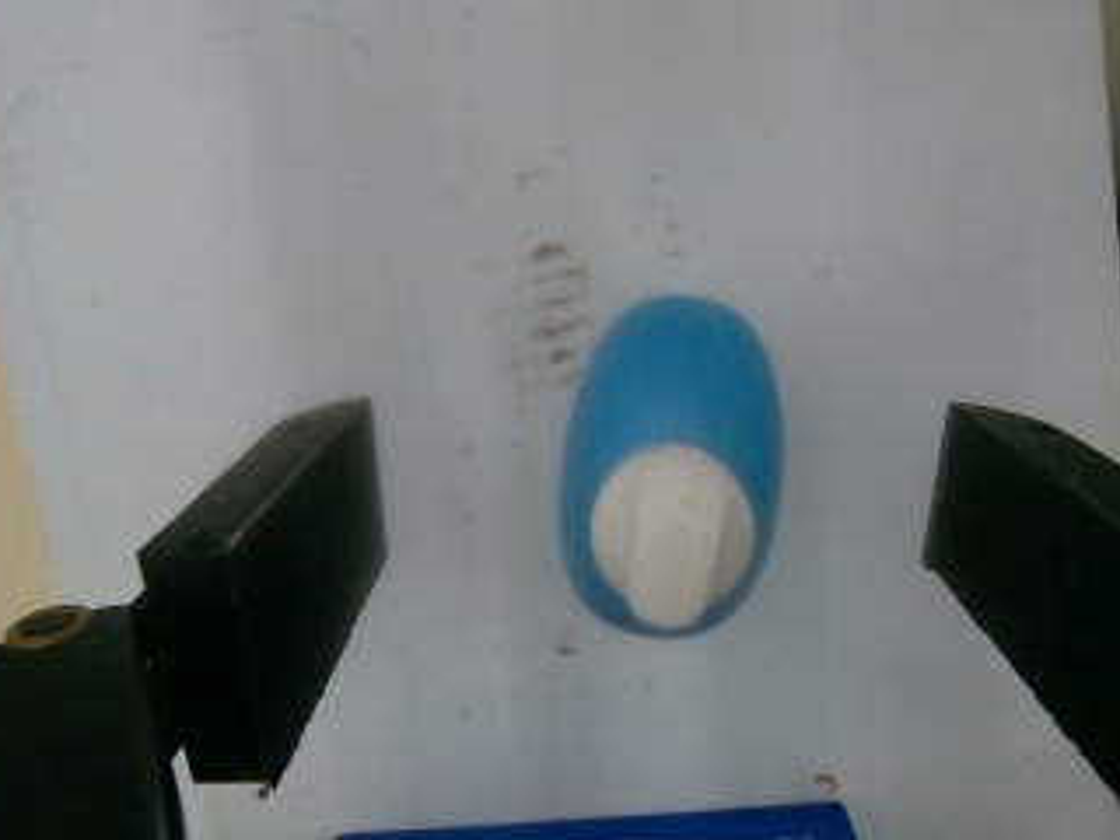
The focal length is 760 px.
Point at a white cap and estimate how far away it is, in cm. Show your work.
Location: (673, 533)
Edge pixels: (617, 467), (723, 593)
Size in the image = √((723 − 617)² + (593 − 467)²) = 165 px
Actual size ≈ 3.2 cm
Depth = focal length × actual size ÷ size in the image = 760 × 3.2 ÷ 165 = 14.7 cm
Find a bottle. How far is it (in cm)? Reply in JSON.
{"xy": [670, 456], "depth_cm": 15.3}
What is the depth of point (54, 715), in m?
0.058
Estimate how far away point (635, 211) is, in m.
0.328
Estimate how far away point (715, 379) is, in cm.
17.0
